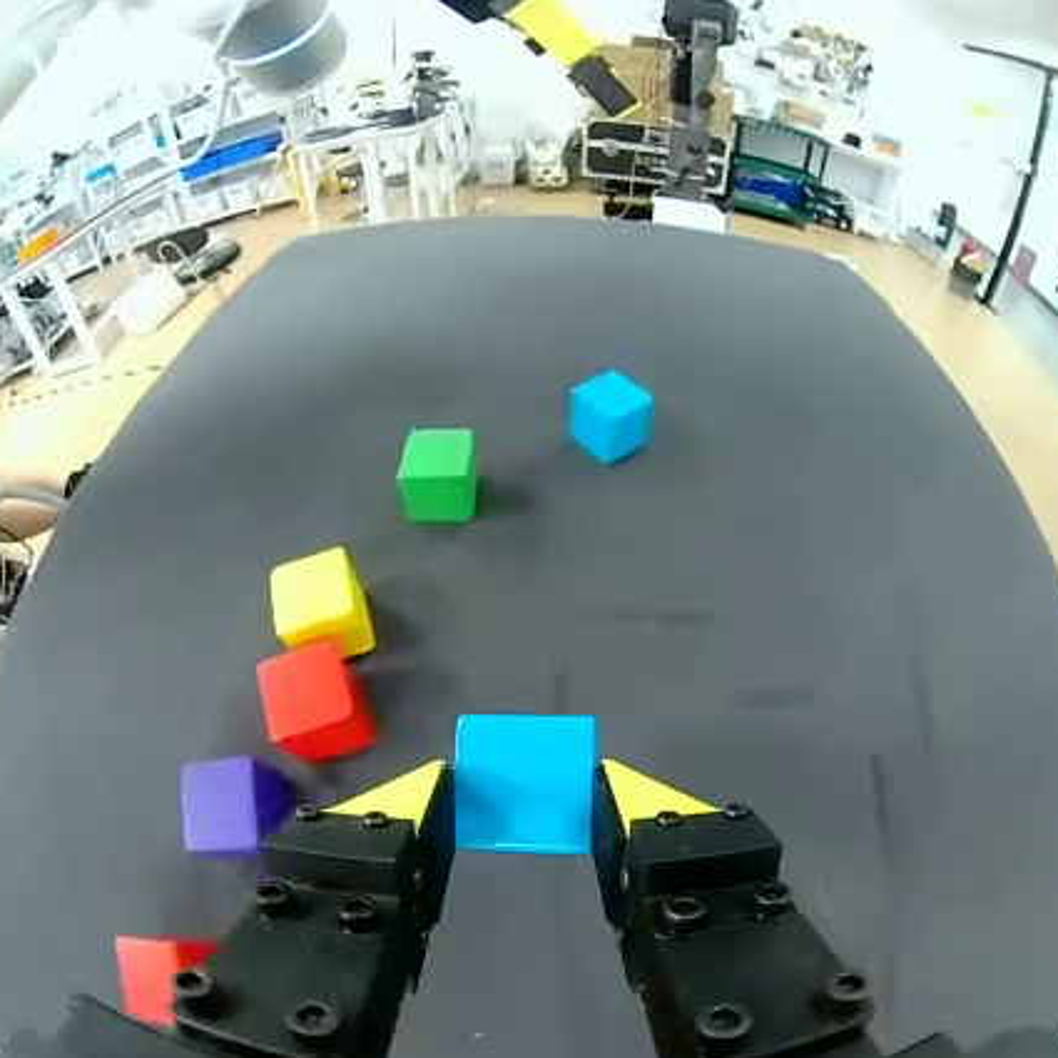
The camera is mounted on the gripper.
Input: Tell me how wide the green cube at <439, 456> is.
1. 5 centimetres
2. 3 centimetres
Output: 2. 3 centimetres
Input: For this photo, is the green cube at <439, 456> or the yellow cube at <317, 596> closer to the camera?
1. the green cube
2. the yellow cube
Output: 2. the yellow cube
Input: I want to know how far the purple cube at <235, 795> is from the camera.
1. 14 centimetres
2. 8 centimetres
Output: 1. 14 centimetres
